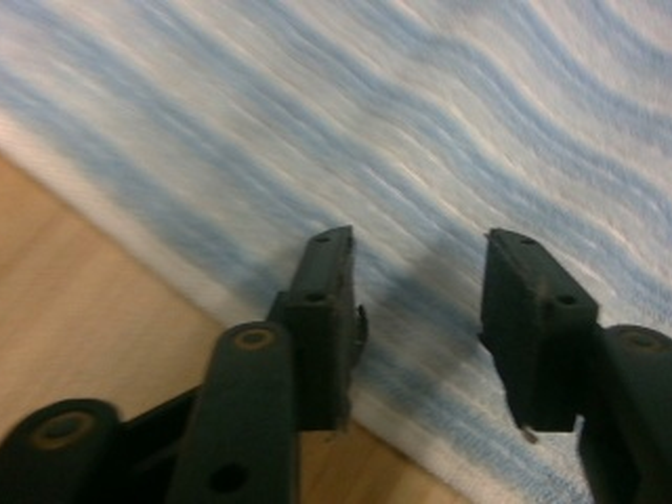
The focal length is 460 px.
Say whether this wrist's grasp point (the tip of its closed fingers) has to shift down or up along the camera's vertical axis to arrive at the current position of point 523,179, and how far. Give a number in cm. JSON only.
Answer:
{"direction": "up", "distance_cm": 2.8}

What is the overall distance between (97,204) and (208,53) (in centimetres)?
5.0

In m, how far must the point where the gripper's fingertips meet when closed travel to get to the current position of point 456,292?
0.015

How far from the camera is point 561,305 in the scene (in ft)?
0.231

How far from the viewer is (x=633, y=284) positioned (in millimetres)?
118

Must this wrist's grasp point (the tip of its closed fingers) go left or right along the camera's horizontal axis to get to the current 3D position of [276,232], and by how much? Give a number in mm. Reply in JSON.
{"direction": "left", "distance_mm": 36}

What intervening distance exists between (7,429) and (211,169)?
0.080 metres

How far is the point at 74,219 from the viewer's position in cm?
12.2

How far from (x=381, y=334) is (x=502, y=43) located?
0.294 ft

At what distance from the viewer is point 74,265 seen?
12.1 centimetres

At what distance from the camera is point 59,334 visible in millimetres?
119

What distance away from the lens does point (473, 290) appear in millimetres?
120

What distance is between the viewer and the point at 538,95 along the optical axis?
0.125m

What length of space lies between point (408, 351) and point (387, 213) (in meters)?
0.037

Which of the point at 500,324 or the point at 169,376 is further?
the point at 169,376

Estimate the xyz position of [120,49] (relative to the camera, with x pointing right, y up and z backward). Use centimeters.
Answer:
(-5.7, 5.4, -12.7)

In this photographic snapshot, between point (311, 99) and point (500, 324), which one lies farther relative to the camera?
point (311, 99)

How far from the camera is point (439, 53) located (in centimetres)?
12.6

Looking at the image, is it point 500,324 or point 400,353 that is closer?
point 500,324

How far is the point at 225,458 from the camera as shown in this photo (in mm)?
52

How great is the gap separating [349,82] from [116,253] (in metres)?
0.076

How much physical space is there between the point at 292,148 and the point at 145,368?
6.7 cm

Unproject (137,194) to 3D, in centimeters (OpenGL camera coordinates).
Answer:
(-5.1, 1.5, -12.3)

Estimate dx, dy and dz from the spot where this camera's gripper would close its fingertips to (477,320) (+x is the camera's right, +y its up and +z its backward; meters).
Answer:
(0.018, -0.011, -0.006)

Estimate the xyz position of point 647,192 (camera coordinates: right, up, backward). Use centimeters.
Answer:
(8.9, 1.7, -12.2)
